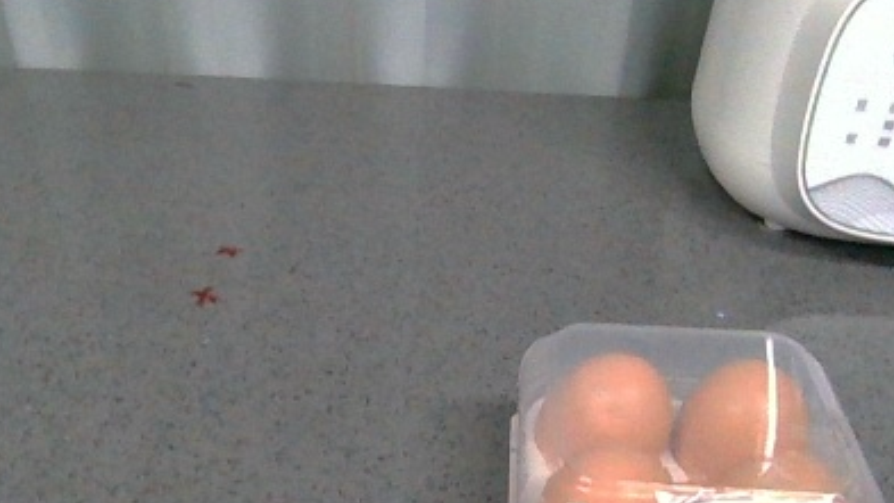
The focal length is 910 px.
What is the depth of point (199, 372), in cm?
37.7
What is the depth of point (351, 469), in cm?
32.8
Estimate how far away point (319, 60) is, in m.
0.695
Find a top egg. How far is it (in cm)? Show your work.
Location: (615, 401)
Edge pixels: (539, 414), (673, 399)
Size in the image = sqrt((673 - 539)**2 + (414 - 399)**2) = 135 px
Real size ~ 4.4 cm
Distance = focal length * real size / size in the image = 910 * 4.4 / 135 = 29.7 cm
